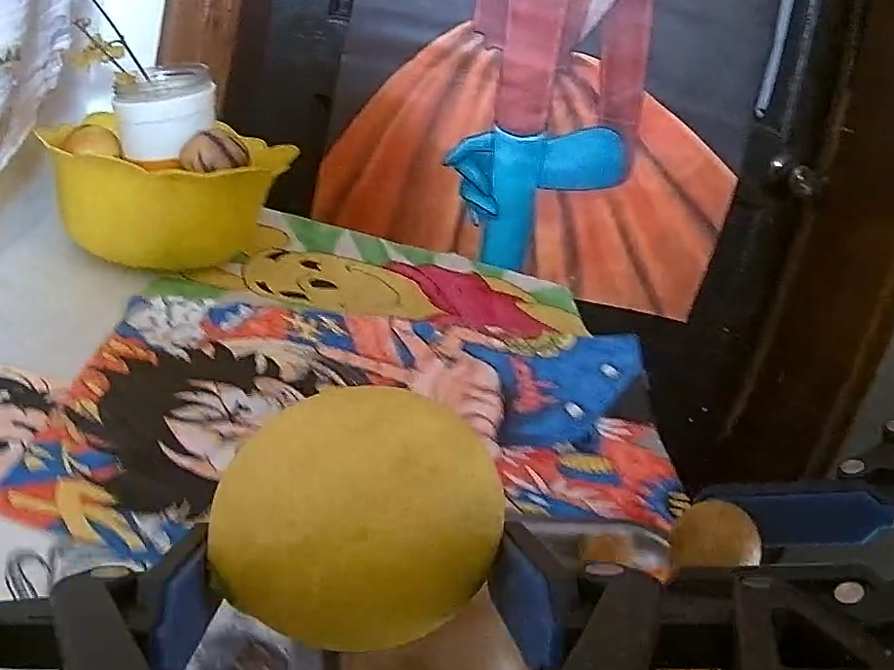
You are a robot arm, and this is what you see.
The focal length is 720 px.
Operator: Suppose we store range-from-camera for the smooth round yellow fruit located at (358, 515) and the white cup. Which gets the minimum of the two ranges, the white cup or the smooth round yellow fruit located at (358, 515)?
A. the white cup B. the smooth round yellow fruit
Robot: B. the smooth round yellow fruit
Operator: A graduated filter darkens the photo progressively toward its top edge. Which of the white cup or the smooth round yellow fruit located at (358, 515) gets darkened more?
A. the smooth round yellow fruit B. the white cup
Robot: B. the white cup
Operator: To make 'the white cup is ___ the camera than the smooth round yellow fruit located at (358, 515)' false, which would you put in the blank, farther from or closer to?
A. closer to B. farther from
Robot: A. closer to
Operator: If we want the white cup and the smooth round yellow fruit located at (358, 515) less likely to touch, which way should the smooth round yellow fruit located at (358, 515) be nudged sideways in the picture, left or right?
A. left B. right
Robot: B. right
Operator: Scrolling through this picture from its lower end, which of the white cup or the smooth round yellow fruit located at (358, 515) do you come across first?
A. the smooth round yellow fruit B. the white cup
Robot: A. the smooth round yellow fruit
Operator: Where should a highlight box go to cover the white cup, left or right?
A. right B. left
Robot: B. left
